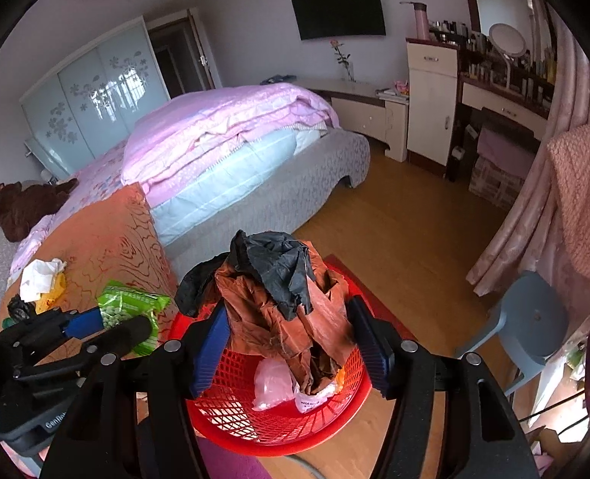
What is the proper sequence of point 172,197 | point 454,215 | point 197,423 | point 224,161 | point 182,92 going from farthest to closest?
point 182,92 > point 454,215 > point 224,161 > point 172,197 > point 197,423

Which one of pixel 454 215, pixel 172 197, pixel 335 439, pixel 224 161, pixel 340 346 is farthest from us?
pixel 454 215

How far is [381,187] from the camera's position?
1.165m

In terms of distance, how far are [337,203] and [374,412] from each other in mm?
912

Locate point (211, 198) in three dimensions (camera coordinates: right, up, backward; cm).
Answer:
(-29.9, 14.8, -79.1)

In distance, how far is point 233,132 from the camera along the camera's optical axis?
0.761m

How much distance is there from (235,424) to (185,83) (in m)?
4.194

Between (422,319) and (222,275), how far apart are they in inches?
30.09

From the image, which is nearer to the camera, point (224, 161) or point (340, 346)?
point (340, 346)

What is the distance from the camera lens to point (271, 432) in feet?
0.559

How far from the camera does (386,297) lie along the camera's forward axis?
756mm

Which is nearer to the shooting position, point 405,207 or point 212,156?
point 212,156

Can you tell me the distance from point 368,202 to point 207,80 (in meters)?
3.534

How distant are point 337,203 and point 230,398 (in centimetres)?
101.0

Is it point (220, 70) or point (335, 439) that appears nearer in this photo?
point (335, 439)

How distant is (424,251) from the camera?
2.790 feet

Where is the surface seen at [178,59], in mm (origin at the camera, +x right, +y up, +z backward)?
(-1833, 2900, -2553)

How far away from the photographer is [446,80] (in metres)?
0.751

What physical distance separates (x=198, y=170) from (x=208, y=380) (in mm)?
783

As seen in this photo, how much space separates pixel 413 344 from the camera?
0.072 m

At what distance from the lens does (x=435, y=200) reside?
1.037 m

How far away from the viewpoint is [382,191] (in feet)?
3.758

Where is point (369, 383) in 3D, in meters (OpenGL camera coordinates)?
(0.058, -0.110, -0.149)
